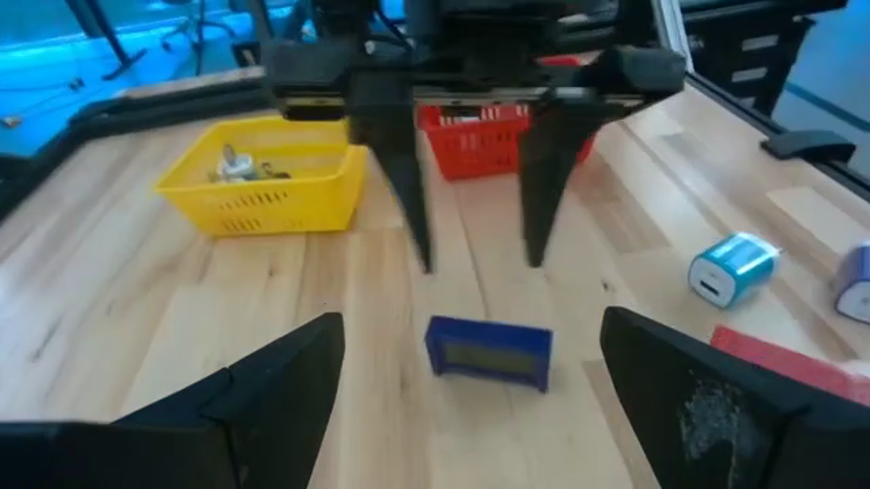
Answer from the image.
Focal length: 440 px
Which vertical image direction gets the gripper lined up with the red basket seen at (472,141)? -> up
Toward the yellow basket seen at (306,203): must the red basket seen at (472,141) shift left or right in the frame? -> left
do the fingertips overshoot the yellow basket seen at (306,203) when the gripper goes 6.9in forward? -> no
